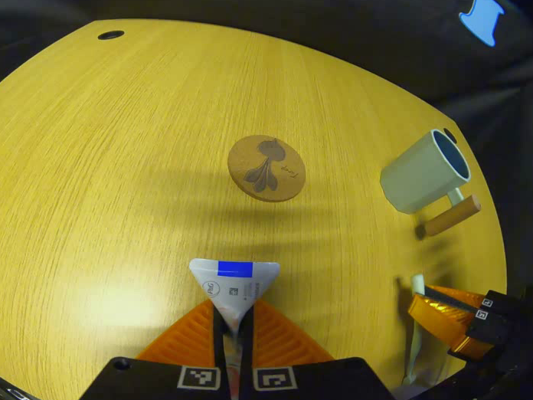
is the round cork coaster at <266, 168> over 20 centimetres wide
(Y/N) N
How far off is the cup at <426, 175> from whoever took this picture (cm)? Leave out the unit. 20.5
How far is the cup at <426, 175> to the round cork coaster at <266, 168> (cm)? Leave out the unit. 17.7
